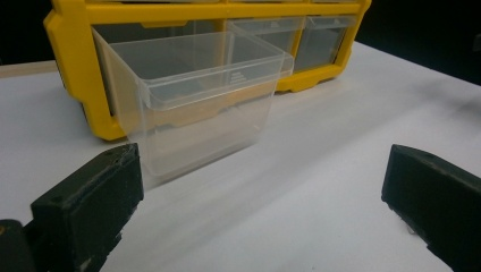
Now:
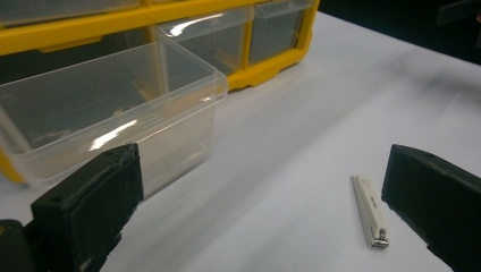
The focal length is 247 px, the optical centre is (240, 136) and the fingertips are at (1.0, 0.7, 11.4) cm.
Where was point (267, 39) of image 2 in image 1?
[309, 51]
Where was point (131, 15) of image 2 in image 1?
[211, 7]
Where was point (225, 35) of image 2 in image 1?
[277, 40]
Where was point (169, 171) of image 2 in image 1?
[222, 148]
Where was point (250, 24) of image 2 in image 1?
[300, 33]
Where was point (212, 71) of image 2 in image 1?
[279, 53]
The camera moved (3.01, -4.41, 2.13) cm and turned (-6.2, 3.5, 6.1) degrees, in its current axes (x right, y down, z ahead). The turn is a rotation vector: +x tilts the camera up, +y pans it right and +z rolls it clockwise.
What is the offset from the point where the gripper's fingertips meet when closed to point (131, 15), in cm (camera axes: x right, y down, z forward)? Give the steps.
Match in image 1: (211, 7)
Lens distortion: small
Without the rotation = (211, 7) rotated by (6.2, -3.5, -6.1) degrees = (177, -26)
Disparity in x = 177 - 131 = 46 px
Pixels from centre = 177 - 240 = -63 px
Depth = (focal length · move right - pixels from centre · move ahead) / disparity = (247 · 3.01 - (-63) · 2.13) / 46 = (743.47 - (-134.19)) / 46 = 877.66 / 46 = 19.1 cm
Right of the camera ≈ -8.6 cm
Down from the camera ≈ -9.5 cm
From the fingertips = (right, down, depth) - fingertips = (-8.6, -9.5, 19.1) - (1.0, 0.7, 11.4) = (-9.6, -10.2, 7.7) cm
Between the fingers? no
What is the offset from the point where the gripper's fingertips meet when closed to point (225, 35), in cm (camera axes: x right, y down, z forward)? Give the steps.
Match in image 1: (277, 40)
Lens distortion: small
Without the rotation = (277, 40) rotated by (6.2, -3.5, -6.1) degrees = (251, 6)
Disparity in y = 6 - 35 = -29 px
Pixels from centre = 6 - 136 = -130 px
Depth = (focal length · move down - pixels from centre · move ahead) / disparity = (247 · (-4.41) - (-130) · 2.13) / (-29) = (-1089.27 - (-276.9)) / (-29) = -812.37 / (-29) = 28.0 cm
Right of the camera = (x - centre x) · depth / focal length = (225 - 240) · 28.0 / 247 = -1.7 cm
Down from the camera = (y - centre y) · depth / focal length = (35 - 136) · 28.0 / 247 = -11.4 cm
From the fingertips = (right, down, depth) - fingertips = (-1.7, -11.4, 28.0) - (1.0, 0.7, 11.4) = (-2.7, -12.1, 16.6) cm
Between the fingers? no
